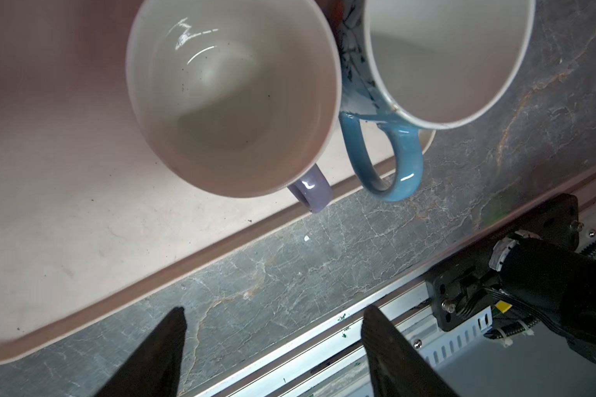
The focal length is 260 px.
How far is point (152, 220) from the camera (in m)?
0.188
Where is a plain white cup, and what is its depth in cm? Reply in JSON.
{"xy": [234, 75], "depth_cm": 16.3}
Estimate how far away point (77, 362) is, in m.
0.196
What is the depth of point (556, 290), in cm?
20.9
